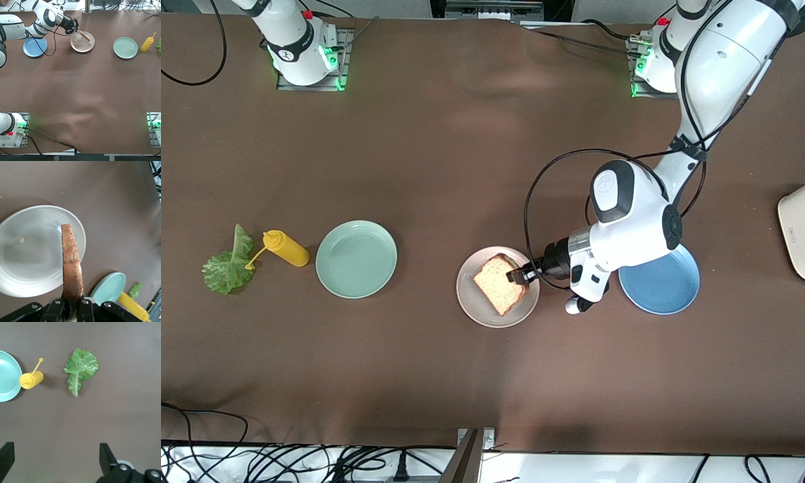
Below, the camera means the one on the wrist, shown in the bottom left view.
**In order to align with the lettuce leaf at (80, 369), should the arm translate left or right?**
Right.

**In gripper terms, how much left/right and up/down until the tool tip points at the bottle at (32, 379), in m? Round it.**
0.09m left, then 0.07m up.

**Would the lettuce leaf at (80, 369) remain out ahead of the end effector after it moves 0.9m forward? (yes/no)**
No.

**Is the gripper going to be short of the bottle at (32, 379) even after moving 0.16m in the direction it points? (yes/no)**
Yes.

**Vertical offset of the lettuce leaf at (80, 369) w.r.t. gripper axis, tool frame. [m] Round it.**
0.10m up.

